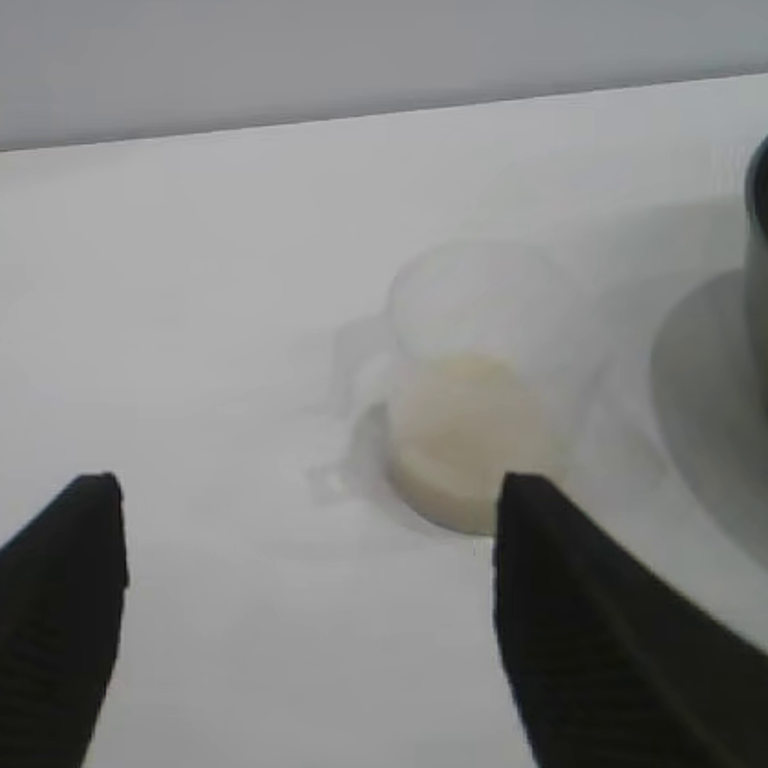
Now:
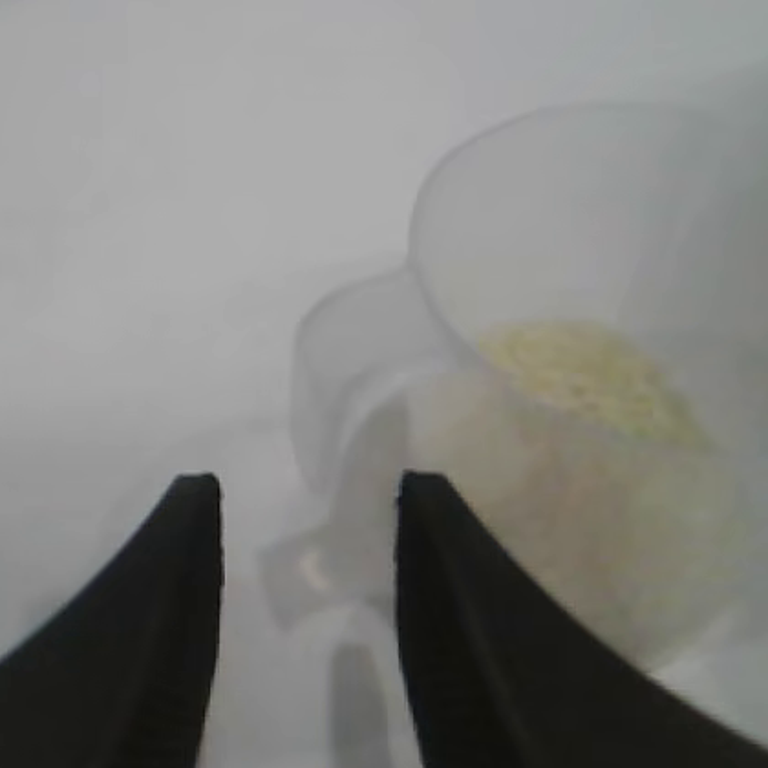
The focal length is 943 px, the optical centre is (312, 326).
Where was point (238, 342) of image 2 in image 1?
[291, 364]
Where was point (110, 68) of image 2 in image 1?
[203, 195]
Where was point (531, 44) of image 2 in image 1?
[482, 181]
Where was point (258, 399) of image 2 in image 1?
[304, 395]
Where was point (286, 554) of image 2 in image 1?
[320, 474]
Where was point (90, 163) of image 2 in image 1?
[195, 257]
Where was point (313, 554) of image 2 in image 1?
[336, 474]
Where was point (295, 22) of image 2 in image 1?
[325, 165]
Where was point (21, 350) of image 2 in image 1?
[162, 366]
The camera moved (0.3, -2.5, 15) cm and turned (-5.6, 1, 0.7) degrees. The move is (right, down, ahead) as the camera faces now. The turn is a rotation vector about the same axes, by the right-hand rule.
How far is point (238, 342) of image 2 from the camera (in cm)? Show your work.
Match in image 1: (291, 364)
Lens distortion: small
Without the rotation = (291, 364) rotated by (5.6, -1, -0.7) degrees = (274, 272)
Parallax in y = 272 − 342 = -70 px
Pixels from centre = 272 − 326 = -54 px
Depth = (focal length × move down − pixels from centre × move ahead) / parallax = (943 × (-2.5) − (-54) × 15) / (-70) = (-2357.5 − (-810)) / (-70) = -1547.5 / (-70) = 22.1 cm
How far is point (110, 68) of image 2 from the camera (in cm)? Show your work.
Match in image 1: (203, 195)
Lens distortion: small
Without the rotation = (203, 195) rotated by (5.6, -1, -0.7) degrees = (182, 101)
Parallax in x = 182 − 110 = 72 px
Pixels from centre = 182 − 312 = -130 px
Depth = (focal length × move right − pixels from centre × move ahead) / parallax = (943 × 0.3 − (-130) × 15) / 72 = (282.9 − (-1950)) / 72 = 2232.9 / 72 = 31.0 cm
